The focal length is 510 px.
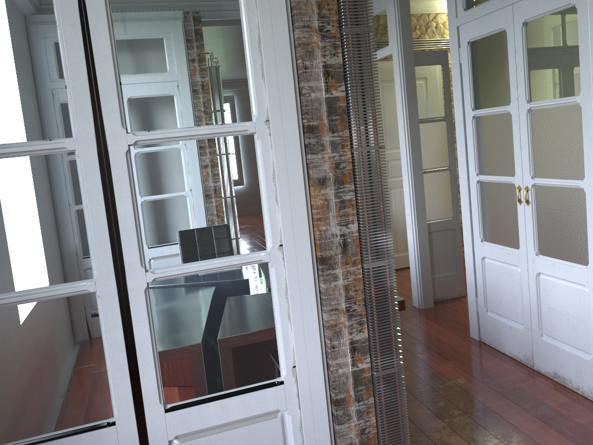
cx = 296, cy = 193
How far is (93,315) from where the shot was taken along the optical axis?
1577 mm

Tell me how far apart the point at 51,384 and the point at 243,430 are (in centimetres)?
63

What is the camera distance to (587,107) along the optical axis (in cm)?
253

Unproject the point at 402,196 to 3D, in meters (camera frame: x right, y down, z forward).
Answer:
(1.17, 0.03, 5.67)

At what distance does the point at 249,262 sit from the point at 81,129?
0.66 m

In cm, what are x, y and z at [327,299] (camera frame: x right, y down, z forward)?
(11, 36, 176)

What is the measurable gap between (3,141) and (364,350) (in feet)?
4.39

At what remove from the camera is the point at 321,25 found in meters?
1.69

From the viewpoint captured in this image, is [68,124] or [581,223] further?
[581,223]

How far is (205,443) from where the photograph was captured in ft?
5.59

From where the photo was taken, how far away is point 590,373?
8.93 ft

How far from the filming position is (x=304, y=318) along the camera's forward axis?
1.75 meters

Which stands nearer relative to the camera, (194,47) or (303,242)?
(194,47)

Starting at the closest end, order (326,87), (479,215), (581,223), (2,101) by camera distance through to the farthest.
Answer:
(2,101)
(326,87)
(581,223)
(479,215)

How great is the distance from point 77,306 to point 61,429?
383 millimetres

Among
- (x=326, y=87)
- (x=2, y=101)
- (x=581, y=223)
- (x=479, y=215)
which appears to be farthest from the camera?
(x=479, y=215)

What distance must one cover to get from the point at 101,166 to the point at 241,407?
0.91 metres

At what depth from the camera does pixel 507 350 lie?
3359mm

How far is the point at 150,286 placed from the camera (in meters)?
1.62

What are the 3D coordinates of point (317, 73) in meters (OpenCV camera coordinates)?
(0.07, -0.40, 1.70)

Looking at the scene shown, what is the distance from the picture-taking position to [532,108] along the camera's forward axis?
2.89 metres

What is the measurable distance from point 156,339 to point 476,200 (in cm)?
251

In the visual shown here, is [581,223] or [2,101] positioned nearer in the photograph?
[2,101]
